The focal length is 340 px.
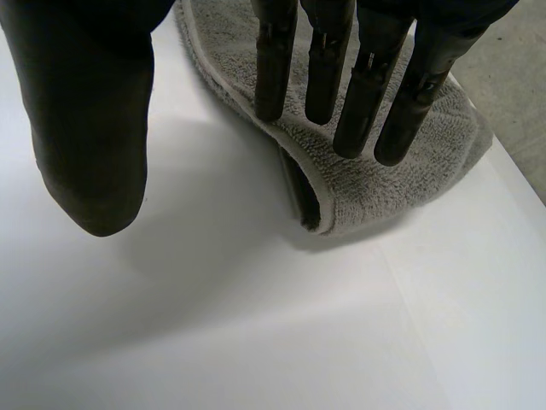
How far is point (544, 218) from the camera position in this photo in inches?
21.89

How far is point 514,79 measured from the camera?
2.095 feet

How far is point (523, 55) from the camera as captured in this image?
62.7 centimetres

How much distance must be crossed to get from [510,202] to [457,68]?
0.360 metres

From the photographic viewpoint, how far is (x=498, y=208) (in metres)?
0.467

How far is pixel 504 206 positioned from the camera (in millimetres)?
484

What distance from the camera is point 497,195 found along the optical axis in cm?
49.1

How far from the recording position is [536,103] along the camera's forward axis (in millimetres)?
609

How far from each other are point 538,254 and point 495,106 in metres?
0.336

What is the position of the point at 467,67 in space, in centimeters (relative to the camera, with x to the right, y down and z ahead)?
(41.7, -28.6, 70.5)

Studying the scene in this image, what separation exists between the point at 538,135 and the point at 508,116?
0.064m

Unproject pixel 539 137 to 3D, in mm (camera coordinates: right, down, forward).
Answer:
(489, -118, 604)

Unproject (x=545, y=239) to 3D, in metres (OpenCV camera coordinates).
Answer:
(0.419, 0.057, 0.506)

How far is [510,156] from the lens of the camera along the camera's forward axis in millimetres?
636

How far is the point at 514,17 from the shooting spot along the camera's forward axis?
2.107 ft
